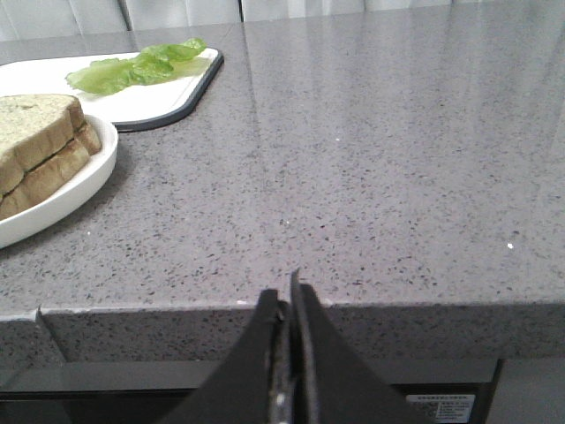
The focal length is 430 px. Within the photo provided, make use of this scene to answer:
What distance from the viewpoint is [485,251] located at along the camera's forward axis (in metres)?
0.211

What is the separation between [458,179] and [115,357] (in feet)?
0.705

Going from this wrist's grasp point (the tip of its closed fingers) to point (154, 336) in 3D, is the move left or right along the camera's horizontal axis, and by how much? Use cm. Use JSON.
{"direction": "left", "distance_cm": 6.2}

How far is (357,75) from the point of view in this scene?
1.464ft

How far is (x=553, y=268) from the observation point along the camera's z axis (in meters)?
0.197

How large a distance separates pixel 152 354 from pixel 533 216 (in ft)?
0.676

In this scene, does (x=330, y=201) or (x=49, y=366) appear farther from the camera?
(x=330, y=201)

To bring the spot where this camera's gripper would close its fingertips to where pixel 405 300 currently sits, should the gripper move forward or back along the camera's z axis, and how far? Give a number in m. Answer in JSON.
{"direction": "forward", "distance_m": 0.073}

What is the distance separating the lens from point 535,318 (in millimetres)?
187

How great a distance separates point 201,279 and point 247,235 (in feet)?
0.125

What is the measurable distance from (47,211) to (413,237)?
0.199 m

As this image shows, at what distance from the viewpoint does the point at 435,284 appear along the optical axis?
19.5cm

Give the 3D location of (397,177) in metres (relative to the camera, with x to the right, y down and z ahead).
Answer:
(0.074, -0.015, 0.274)

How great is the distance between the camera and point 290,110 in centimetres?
38.4

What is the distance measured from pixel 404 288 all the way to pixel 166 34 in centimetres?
63.0

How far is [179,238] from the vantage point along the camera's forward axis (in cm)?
24.2

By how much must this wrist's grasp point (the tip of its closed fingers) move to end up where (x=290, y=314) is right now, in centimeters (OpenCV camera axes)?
(-0.1, -0.7, -1.9)

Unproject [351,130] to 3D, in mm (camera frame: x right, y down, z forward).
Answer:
(56, -56, 338)

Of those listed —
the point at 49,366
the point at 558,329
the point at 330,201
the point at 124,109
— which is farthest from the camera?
the point at 124,109

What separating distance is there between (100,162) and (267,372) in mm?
271

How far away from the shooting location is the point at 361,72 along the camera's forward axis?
1.487 feet

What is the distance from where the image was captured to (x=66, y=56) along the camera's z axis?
2.054 feet

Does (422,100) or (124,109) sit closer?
(422,100)

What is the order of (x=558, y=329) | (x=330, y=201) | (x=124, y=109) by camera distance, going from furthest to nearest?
1. (x=124, y=109)
2. (x=330, y=201)
3. (x=558, y=329)

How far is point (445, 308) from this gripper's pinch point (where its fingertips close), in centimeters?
9.9

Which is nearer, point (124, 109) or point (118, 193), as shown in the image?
point (118, 193)

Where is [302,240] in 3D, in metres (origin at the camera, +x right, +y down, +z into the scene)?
(0.012, 0.021, 0.230)
